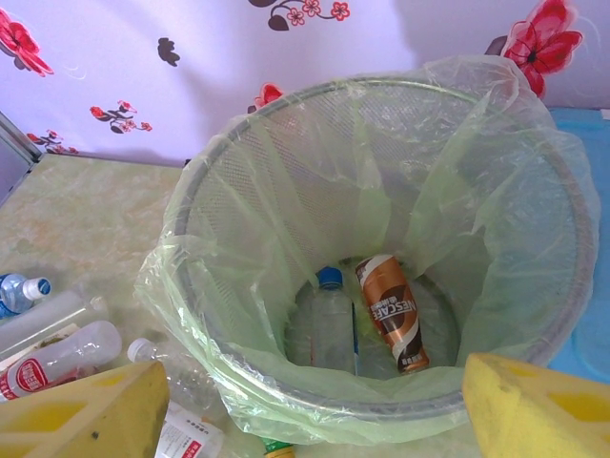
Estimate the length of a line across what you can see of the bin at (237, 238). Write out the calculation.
Physical span ≈ 26.9 cm
Edges: (213, 378), (550, 118)
Span in pixels = √((550 − 213)² + (378 − 118)²) = 426 px
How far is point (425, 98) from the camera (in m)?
0.30
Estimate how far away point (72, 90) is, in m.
0.63
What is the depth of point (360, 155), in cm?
35.7
